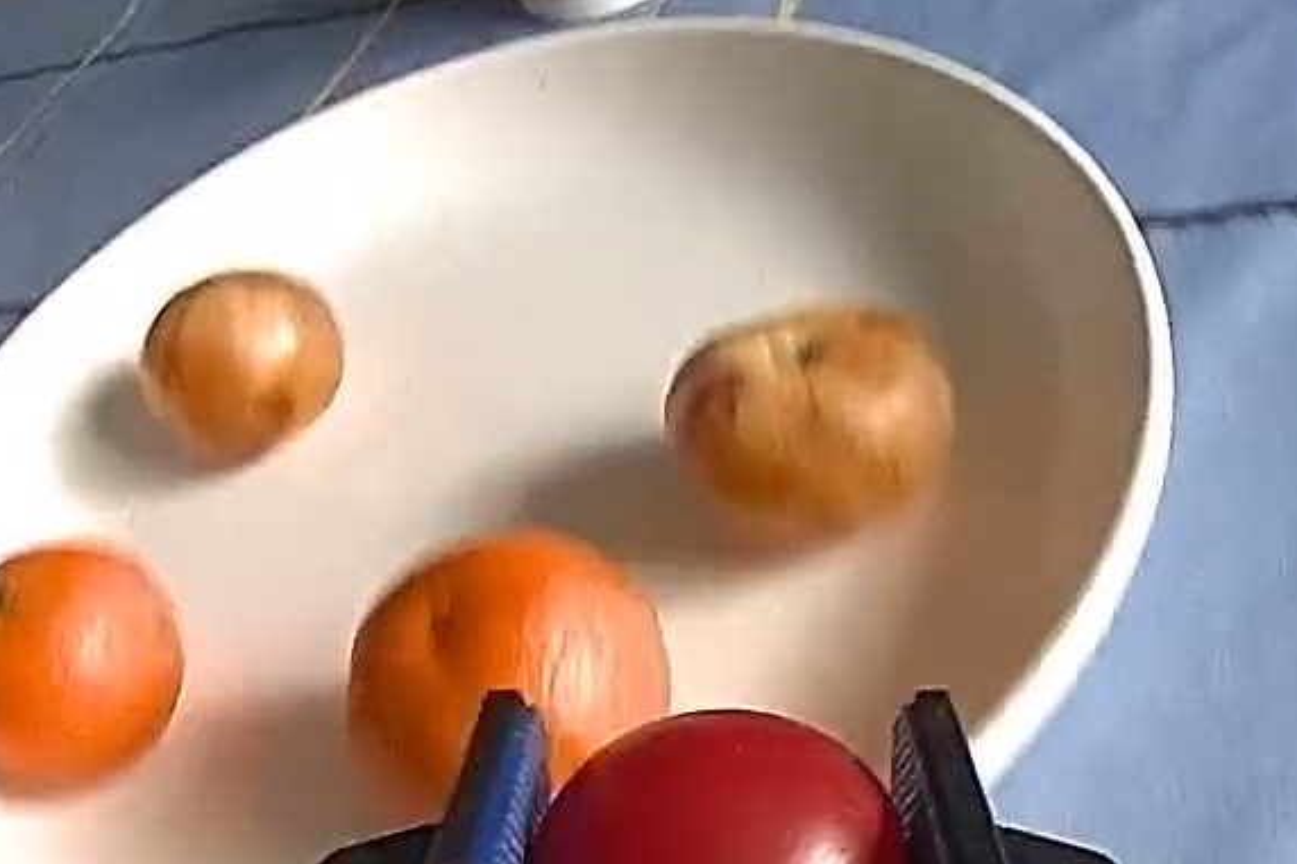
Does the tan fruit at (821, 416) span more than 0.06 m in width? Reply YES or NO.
NO

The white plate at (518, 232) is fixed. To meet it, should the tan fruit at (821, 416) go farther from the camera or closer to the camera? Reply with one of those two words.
farther

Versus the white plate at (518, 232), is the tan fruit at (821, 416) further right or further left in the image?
right

